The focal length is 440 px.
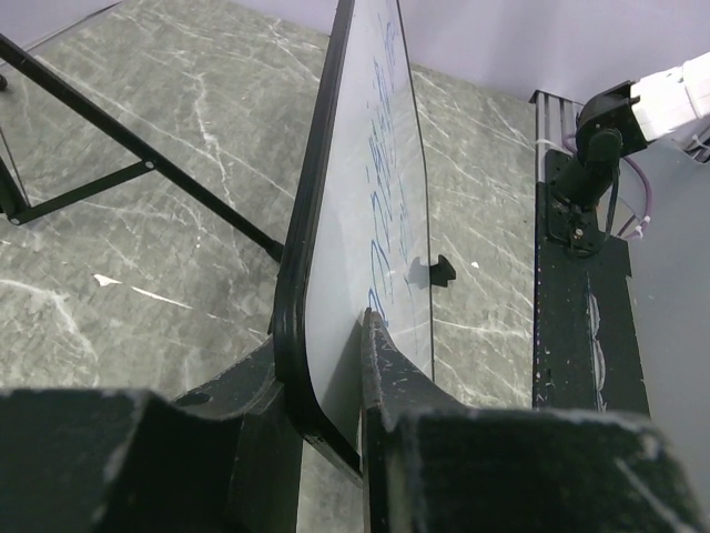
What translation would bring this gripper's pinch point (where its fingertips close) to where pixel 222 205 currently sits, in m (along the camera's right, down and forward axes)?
(-0.113, -0.075, 0.245)

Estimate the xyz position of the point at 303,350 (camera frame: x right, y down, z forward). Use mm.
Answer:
(-12, 19, 100)

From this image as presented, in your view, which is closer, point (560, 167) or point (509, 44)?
point (560, 167)

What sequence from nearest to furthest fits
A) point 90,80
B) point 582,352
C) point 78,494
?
1. point 78,494
2. point 582,352
3. point 90,80

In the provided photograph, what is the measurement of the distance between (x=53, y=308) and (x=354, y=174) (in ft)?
1.12

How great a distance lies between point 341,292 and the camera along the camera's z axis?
13.2 centimetres

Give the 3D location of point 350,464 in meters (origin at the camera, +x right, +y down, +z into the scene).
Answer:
(-0.001, 0.054, 0.119)

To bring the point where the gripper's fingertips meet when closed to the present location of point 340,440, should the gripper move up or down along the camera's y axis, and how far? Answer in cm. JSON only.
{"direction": "down", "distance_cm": 2.6}

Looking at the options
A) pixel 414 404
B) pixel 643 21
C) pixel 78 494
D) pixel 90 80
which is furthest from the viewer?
pixel 643 21

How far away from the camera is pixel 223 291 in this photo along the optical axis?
41.6 cm

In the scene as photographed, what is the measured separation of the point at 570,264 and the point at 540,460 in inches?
21.92

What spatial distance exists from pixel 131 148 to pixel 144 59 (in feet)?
1.24

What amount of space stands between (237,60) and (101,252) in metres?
0.40

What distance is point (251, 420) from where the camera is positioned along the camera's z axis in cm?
5.8

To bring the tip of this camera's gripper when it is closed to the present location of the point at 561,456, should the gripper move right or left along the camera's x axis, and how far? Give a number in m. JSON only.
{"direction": "right", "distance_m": 0.021}

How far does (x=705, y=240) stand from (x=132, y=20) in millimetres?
922

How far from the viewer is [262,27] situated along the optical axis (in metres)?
0.74

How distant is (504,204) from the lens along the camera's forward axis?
1.899ft

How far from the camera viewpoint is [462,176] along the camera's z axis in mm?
598

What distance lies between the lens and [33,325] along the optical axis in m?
0.36

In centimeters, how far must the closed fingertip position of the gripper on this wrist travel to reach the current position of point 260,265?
30.7

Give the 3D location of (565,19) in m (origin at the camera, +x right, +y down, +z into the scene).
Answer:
(0.344, -0.406, 0.699)

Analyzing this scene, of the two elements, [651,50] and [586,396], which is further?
[651,50]

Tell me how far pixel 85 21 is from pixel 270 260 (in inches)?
20.65

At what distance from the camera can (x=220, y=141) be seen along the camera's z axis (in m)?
0.55

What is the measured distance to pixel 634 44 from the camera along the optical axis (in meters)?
0.70

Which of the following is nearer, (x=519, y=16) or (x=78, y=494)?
(x=78, y=494)
